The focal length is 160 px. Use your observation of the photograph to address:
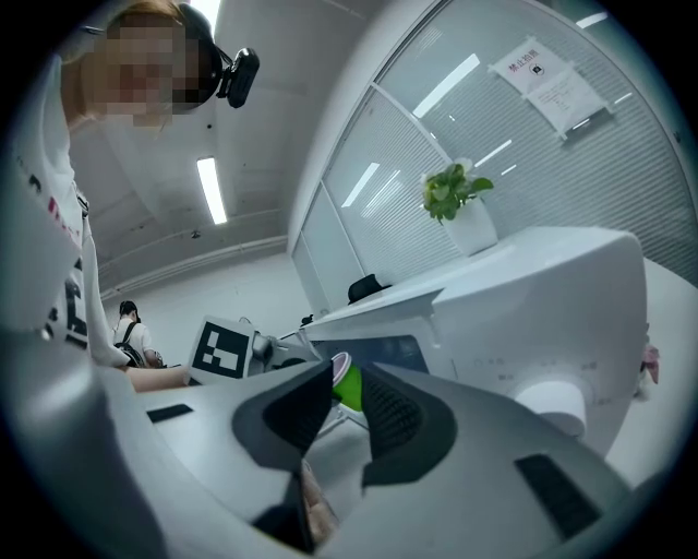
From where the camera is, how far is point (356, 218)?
145.0 cm

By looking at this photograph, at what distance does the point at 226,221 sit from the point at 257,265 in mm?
1340

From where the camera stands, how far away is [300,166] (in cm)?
198.6

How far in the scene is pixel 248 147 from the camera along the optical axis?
74.05 inches

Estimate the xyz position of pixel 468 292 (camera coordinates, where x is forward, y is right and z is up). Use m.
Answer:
(0.067, 0.054, -0.005)

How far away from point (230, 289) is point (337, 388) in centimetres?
376.0

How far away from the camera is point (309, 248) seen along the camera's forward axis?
8.383 feet

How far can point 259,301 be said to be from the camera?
314.2 cm

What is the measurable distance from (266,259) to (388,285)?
3088mm

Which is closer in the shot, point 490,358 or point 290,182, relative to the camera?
point 490,358

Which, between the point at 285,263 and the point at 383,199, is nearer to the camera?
the point at 383,199

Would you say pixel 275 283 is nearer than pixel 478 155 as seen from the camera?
No

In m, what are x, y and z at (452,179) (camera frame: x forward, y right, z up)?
(0.182, 0.136, 0.138)

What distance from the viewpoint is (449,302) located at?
2.87 inches

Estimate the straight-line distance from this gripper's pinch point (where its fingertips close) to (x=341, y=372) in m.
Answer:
0.12

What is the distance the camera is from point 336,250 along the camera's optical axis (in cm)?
188.1

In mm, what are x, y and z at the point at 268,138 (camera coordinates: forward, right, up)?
(1885, -1278, 2199)

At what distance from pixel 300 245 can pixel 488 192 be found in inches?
108.64

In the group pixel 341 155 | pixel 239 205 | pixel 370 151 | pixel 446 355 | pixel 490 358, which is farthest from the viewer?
pixel 239 205

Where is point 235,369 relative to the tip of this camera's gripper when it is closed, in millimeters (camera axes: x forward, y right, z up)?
(25, -110, -35)

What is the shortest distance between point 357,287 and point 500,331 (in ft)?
4.55

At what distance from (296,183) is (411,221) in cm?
207.7

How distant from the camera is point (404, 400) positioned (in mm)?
64

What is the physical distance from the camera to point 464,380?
0.07m

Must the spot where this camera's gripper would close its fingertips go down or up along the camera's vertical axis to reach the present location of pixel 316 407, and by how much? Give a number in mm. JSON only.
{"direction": "down", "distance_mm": 18}

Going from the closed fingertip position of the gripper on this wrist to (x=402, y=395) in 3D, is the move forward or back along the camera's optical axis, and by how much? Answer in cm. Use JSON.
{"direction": "back", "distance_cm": 4.1}

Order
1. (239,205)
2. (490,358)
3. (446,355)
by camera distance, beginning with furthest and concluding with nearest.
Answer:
1. (239,205)
2. (446,355)
3. (490,358)
